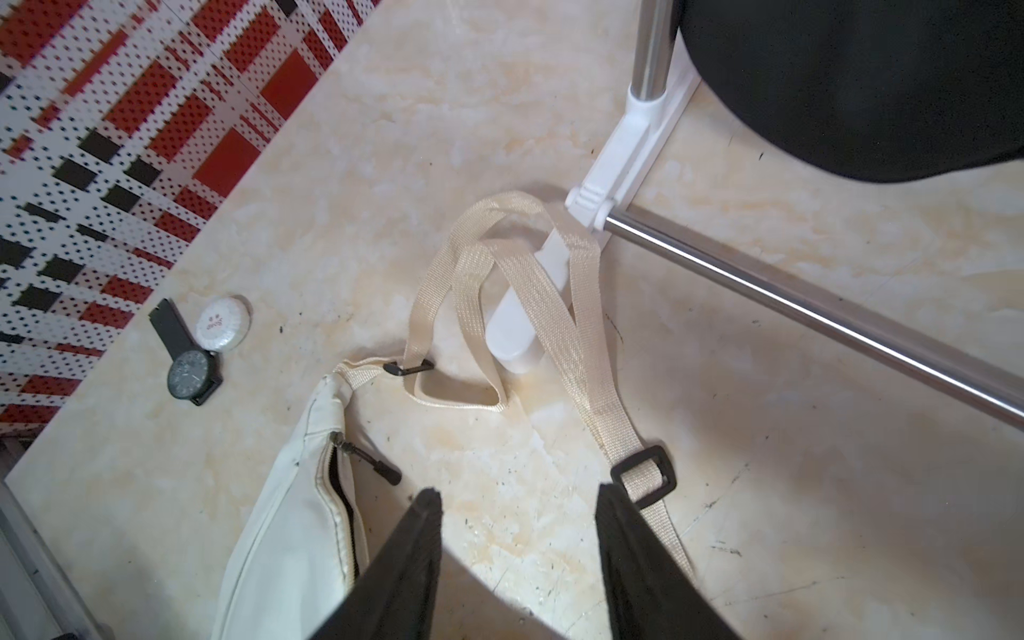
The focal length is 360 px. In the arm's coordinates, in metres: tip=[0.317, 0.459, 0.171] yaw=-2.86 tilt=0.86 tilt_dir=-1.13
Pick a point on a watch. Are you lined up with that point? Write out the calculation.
Watch: pixel (193, 378)
Going straight down, the gripper lands at: (559, 489)
Offset right in the image ≈ -0.304 m
Offset up in the image ≈ 0.073 m
Image right, in the arm's axes = (cos(yaw), sin(yaw)) = (cos(-2.86), sin(-2.86)) = (-0.961, -0.278)
Image up, in the arm's axes = (-sin(yaw), cos(yaw)) = (0.278, -0.961)
Move = offset right · image right + offset up · image up = -0.304 · (-0.961, -0.278) + 0.073 · (0.278, -0.961) = (0.312, 0.014) m
New position = tip + move = (0.317, 0.459) + (0.312, 0.014) = (0.629, 0.473) m
Distance to move = √(0.312² + 0.014²) = 0.312 m
Lined up (within 0.02 m)? 0.312 ≥ 0.02, so no
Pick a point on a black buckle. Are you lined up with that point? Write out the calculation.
Black buckle: pixel (392, 367)
Going straight down, the gripper lands at: (559, 489)
Offset right in the image ≈ -0.108 m
Offset up in the image ≈ 0.071 m
Image right, in the arm's axes = (cos(yaw), sin(yaw)) = (cos(-2.86), sin(-2.86)) = (-0.961, -0.278)
Image up, in the arm's axes = (-sin(yaw), cos(yaw)) = (0.278, -0.961)
Move = offset right · image right + offset up · image up = -0.108 · (-0.961, -0.278) + 0.071 · (0.278, -0.961) = (0.124, -0.038) m
New position = tip + move = (0.317, 0.459) + (0.124, -0.038) = (0.441, 0.421) m
Distance to move = √(0.124² + (-0.038)²) = 0.130 m
Lined up (within 0.02 m)? 0.130 ≥ 0.02, so no
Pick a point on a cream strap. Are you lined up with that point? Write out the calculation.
Cream strap: pixel (574, 343)
Going straight down, the gripper lands at: (559, 489)
Offset right in the image ≈ 0.014 m
Offset up in the image ≈ 0.084 m
Image right, in the arm's axes = (cos(yaw), sin(yaw)) = (cos(-2.86), sin(-2.86)) = (-0.961, -0.278)
Image up, in the arm's axes = (-sin(yaw), cos(yaw)) = (0.278, -0.961)
Move = offset right · image right + offset up · image up = 0.014 · (-0.961, -0.278) + 0.084 · (0.278, -0.961) = (0.010, -0.085) m
New position = tip + move = (0.317, 0.459) + (0.010, -0.085) = (0.327, 0.374) m
Distance to move = √(0.010² + (-0.085)²) = 0.086 m
Lined up (within 0.02 m)? 0.086 ≥ 0.02, so no
